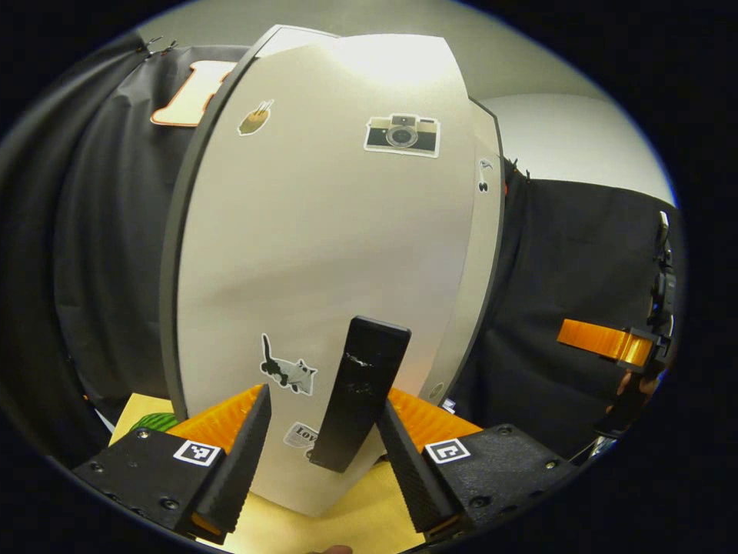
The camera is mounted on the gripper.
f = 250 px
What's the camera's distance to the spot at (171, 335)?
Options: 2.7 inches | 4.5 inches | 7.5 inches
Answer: 7.5 inches
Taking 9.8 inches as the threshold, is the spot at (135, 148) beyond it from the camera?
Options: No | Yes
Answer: Yes
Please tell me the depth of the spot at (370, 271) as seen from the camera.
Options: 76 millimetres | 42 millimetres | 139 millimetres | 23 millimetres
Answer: 139 millimetres
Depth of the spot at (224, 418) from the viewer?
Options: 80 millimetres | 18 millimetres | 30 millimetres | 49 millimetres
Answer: 80 millimetres
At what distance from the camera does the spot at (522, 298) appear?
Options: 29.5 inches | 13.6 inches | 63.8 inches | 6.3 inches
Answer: 29.5 inches
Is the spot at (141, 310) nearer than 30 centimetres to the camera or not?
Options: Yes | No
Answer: No
